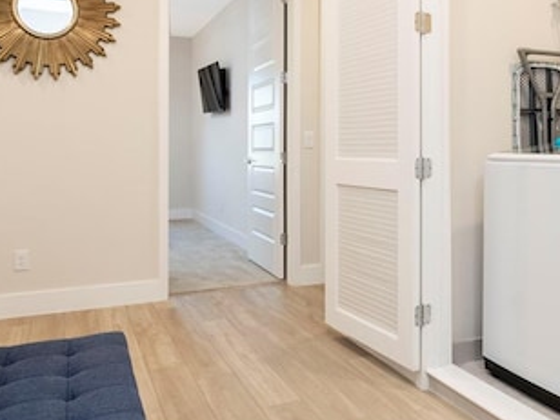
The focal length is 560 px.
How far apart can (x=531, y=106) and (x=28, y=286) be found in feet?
10.0

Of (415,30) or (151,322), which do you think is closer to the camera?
(415,30)

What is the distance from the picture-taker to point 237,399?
2373mm

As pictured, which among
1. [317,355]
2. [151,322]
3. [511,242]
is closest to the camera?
[511,242]

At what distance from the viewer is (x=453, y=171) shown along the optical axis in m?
2.40

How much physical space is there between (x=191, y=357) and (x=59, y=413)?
155 centimetres

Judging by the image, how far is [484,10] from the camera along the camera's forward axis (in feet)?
7.82

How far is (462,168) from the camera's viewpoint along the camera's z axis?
2417 mm

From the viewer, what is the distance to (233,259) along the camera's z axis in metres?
5.24

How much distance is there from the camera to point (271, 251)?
4.56m

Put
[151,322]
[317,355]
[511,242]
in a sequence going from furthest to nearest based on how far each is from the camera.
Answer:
[151,322] → [317,355] → [511,242]

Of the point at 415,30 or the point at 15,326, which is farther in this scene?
the point at 15,326

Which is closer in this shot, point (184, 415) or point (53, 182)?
point (184, 415)

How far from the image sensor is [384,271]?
2530mm

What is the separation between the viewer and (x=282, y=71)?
4.27m

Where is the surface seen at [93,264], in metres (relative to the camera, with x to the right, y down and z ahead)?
(-1.17, 0.33, 3.75)

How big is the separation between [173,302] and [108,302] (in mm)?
404

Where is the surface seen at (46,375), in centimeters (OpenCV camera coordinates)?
(-58, 41, 153)

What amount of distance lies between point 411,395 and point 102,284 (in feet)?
7.28

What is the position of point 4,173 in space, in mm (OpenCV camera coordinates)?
(-1634, -233, 3525)

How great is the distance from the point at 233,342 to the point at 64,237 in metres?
1.38

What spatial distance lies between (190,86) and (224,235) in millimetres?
2607

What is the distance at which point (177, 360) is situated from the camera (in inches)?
110
